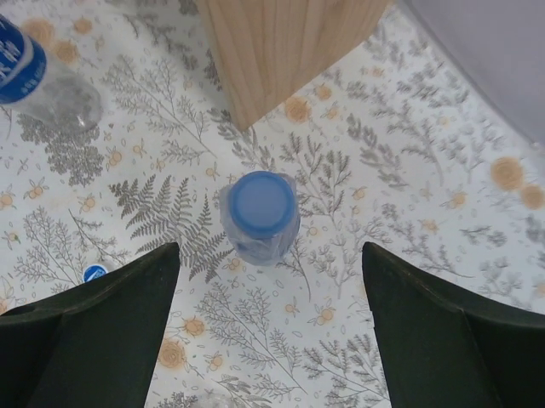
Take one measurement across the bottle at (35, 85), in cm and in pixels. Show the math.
Real size ≈ 5.9 cm
Edge pixels: (16, 110), (56, 58)
Size in pixels = √((56 - 16)² + (110 - 58)²) = 66 px
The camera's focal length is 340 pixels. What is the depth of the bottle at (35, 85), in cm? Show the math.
Depth = focal length · real size / size in pixels = 340 · 5.9 / 66 = 30.4 cm
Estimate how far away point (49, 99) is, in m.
0.308
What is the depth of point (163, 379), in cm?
36.2
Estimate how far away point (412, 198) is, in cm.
38.4
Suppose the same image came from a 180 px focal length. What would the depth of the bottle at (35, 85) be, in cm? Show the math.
Depth = focal length · real size / size in pixels = 180 · 5.9 / 66 = 16.1 cm
